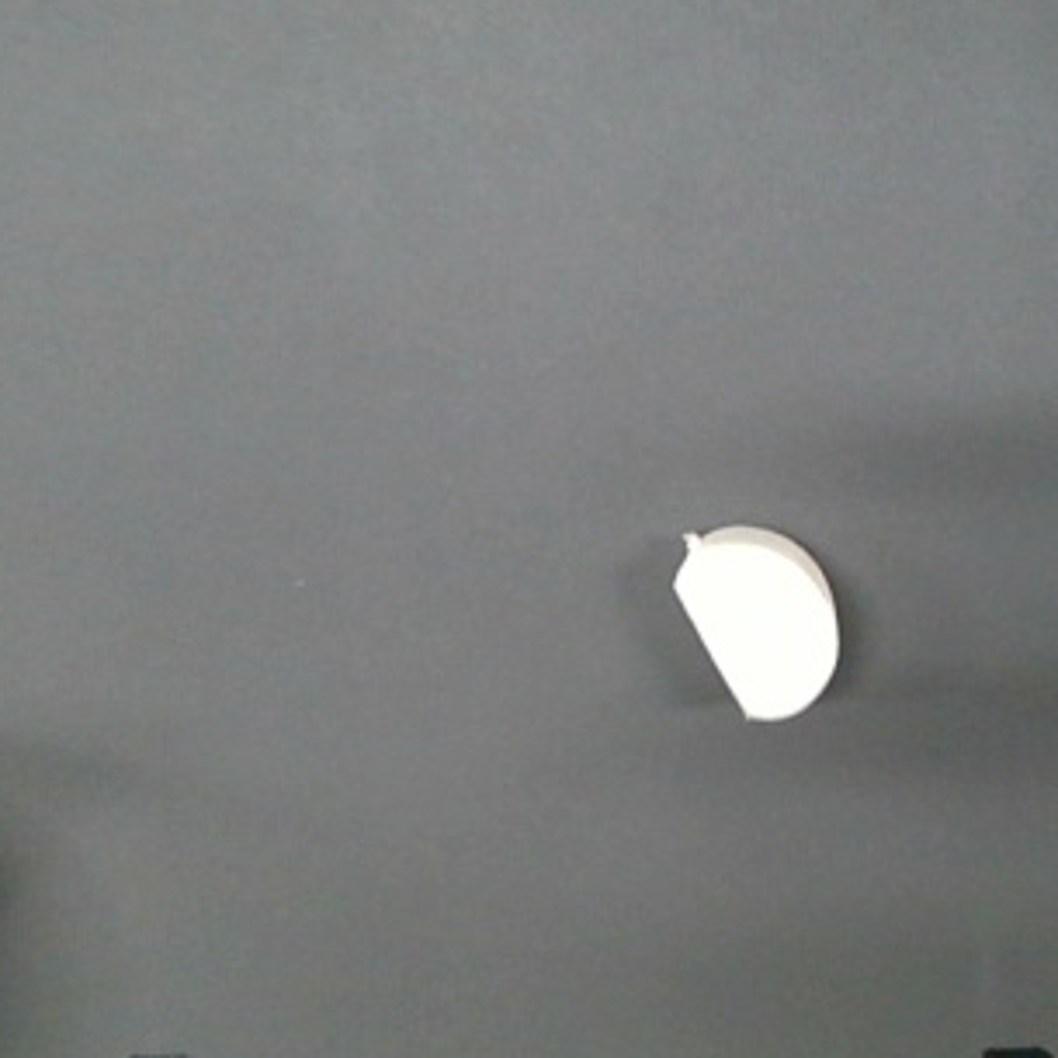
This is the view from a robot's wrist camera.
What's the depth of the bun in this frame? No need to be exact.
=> Around 44 cm.
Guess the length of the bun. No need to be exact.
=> Around 7 cm.
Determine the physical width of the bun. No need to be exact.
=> Around 5 cm.
